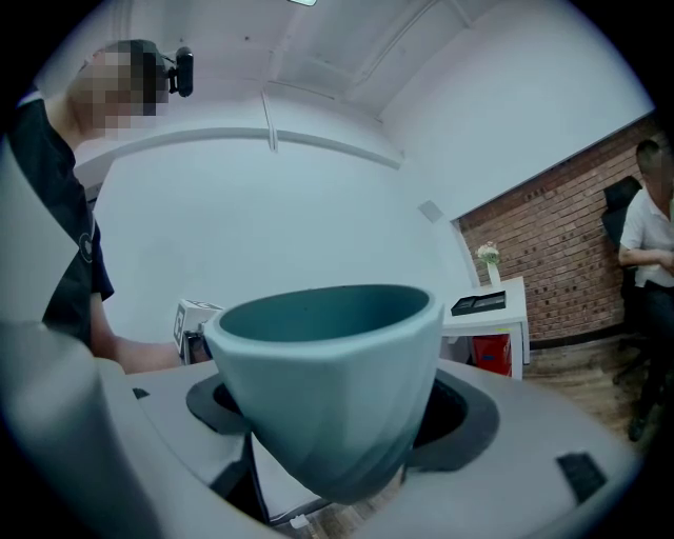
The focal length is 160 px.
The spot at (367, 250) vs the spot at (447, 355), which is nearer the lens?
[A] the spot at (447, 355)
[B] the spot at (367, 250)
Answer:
B
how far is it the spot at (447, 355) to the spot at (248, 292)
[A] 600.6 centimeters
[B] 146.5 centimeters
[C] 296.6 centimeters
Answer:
B
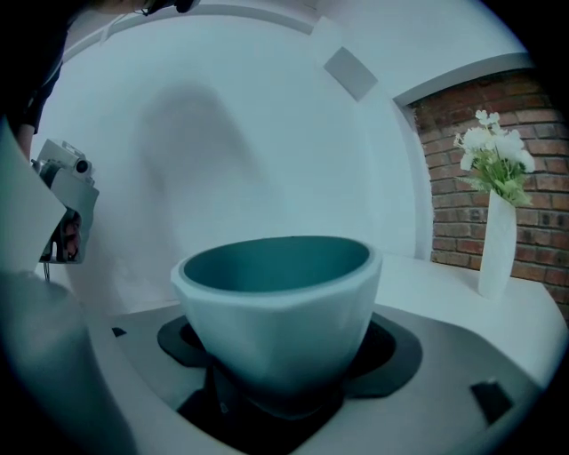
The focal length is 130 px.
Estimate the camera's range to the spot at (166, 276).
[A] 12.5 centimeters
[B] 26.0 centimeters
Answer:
B
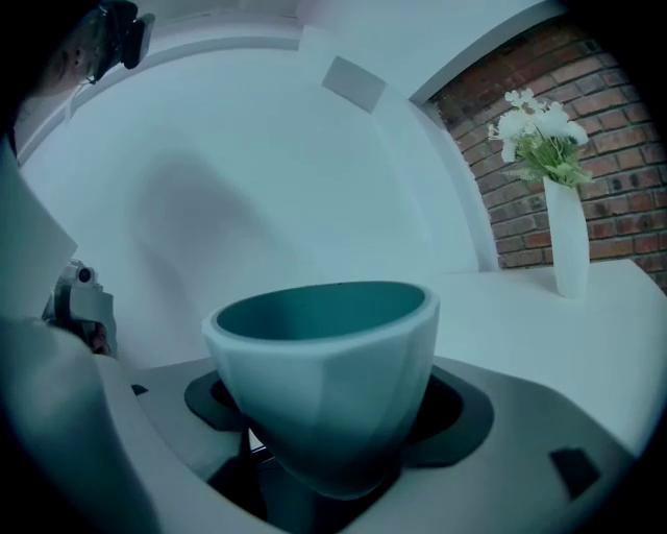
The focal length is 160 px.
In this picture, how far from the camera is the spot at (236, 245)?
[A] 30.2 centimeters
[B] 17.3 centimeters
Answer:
A
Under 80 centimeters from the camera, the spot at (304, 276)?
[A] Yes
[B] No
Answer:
A
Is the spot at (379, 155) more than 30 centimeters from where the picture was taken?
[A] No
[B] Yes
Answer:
B
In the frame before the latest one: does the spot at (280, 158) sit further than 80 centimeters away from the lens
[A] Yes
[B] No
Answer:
B
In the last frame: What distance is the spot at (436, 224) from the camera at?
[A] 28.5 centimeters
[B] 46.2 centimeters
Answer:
B
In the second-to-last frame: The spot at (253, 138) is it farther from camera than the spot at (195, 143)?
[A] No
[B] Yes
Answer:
B
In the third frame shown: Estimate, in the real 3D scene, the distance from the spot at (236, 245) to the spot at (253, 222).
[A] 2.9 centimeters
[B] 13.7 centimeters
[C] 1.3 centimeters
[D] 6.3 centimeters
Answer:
D
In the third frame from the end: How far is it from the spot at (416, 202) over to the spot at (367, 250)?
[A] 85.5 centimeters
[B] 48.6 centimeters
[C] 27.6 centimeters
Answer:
A
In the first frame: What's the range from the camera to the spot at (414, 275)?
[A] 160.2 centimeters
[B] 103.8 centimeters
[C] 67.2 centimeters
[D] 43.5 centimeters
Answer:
B
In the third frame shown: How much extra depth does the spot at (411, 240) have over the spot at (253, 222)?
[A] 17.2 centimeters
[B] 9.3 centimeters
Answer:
A
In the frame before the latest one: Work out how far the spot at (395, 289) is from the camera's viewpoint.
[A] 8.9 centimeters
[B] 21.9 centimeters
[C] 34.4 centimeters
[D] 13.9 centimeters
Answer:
B
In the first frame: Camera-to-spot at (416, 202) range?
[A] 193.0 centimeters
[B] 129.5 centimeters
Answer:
B
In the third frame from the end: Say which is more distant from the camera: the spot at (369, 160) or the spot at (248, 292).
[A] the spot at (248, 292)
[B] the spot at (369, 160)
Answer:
B
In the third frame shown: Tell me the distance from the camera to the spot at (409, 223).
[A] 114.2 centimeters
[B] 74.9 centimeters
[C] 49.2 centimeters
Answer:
C
